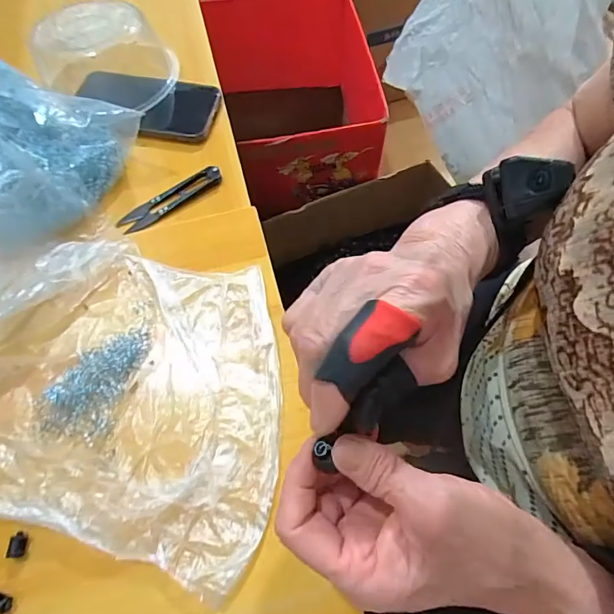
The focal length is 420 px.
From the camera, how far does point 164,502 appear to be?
0.27 metres

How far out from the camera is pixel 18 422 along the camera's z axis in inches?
11.68

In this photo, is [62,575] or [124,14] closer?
[62,575]

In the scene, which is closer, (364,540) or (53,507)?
(364,540)

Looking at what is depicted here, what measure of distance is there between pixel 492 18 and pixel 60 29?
46.7cm

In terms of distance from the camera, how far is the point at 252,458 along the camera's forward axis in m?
0.29

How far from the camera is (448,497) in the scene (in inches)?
6.52

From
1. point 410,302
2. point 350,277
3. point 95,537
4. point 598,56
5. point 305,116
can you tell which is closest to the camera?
point 410,302

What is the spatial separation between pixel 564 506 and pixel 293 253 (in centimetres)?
59.8

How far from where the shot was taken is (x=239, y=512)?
273 millimetres

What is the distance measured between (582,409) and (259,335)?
0.685ft

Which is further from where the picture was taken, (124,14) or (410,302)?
(124,14)

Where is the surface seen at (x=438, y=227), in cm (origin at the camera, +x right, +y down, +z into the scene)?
(7.7, -4.7, 24.8)

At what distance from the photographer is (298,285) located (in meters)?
0.79

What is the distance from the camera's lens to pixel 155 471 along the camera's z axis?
0.926 feet

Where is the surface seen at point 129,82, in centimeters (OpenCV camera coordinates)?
(-18.7, -23.6, 44.3)

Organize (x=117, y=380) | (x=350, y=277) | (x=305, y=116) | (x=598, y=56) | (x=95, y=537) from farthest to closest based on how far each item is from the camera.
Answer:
(x=305, y=116) → (x=598, y=56) → (x=117, y=380) → (x=95, y=537) → (x=350, y=277)

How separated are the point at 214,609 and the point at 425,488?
0.17m

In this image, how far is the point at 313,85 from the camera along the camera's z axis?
35.91 inches

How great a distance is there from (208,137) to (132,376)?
24.3 cm

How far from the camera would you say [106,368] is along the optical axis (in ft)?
1.03

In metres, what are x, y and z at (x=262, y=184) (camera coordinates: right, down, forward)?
(-0.073, -0.201, 0.690)

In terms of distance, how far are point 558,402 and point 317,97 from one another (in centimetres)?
87.9
